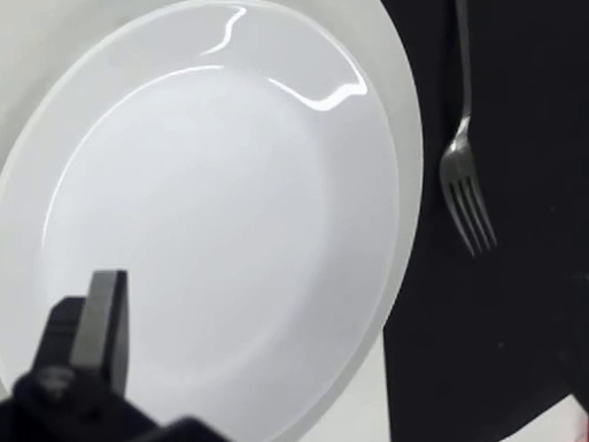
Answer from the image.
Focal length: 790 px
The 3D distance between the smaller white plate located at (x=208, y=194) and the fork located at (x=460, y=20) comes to 160 millimeters.
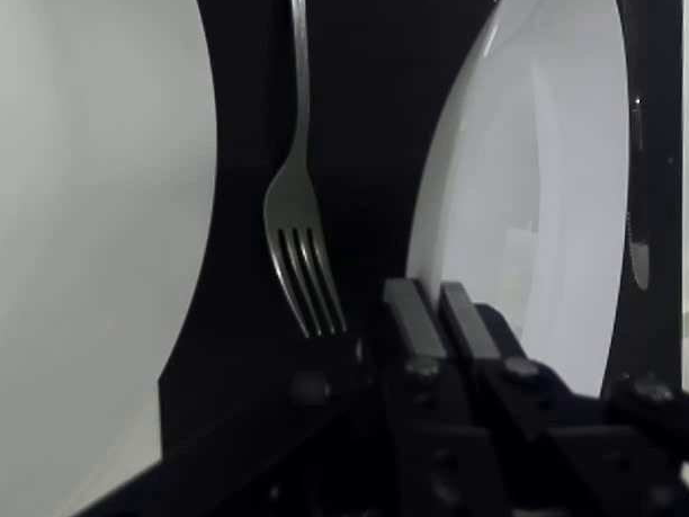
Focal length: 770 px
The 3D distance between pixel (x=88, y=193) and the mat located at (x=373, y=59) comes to 134 millimeters.
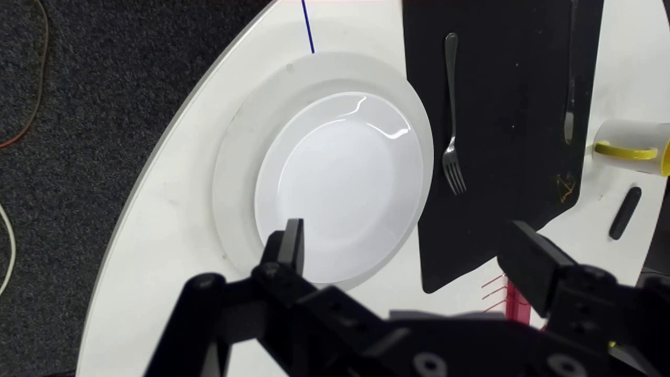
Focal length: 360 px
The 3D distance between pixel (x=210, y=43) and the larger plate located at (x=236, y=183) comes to 770 millimeters.
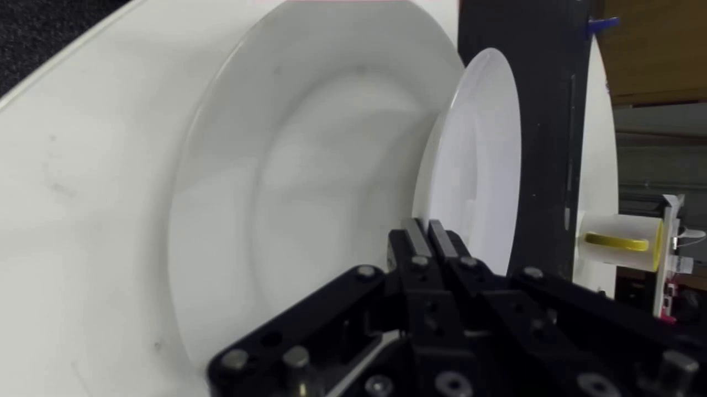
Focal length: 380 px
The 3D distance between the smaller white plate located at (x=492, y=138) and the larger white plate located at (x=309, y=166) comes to 153 millimeters.
